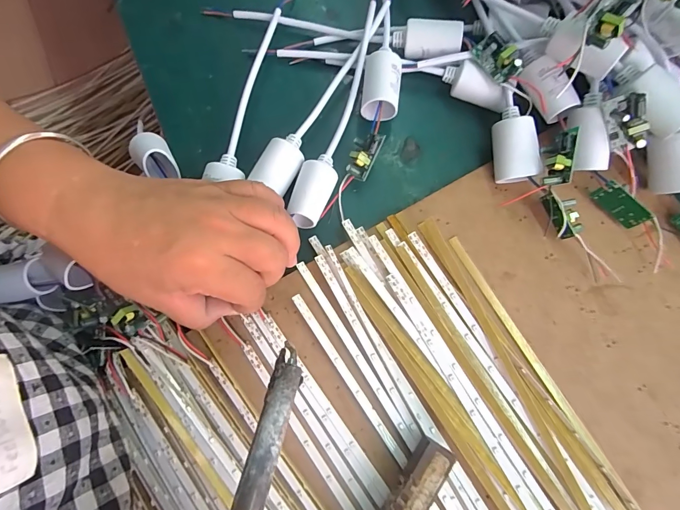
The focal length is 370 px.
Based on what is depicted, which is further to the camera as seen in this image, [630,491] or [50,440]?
[630,491]

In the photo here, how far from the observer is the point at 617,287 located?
26.4 cm

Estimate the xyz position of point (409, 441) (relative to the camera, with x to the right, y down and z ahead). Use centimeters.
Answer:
(4.4, 12.0, 23.5)

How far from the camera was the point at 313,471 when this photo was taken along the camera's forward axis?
0.774 ft

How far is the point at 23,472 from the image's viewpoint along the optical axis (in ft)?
0.52

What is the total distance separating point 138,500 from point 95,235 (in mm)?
167

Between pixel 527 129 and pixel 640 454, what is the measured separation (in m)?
0.23

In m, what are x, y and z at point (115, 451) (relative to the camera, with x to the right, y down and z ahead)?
(-0.126, 0.110, 0.205)

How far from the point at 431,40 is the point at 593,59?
0.360 feet

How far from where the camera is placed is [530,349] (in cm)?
25.1

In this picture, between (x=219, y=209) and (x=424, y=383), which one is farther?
(x=424, y=383)

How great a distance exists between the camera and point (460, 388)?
23.7 centimetres

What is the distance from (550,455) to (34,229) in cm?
32.9

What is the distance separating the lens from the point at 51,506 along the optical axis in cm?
16.5

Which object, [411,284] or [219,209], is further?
[411,284]

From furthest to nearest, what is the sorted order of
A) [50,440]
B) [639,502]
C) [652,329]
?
[652,329] → [639,502] → [50,440]

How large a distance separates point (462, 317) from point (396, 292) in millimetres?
48

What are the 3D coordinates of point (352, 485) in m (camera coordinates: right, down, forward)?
(0.008, 0.147, 0.234)

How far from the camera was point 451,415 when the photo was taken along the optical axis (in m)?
0.24

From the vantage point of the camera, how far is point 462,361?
241 millimetres

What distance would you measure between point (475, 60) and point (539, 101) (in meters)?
0.05

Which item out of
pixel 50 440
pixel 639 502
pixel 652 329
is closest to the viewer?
pixel 50 440

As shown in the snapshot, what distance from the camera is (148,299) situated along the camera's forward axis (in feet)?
0.69
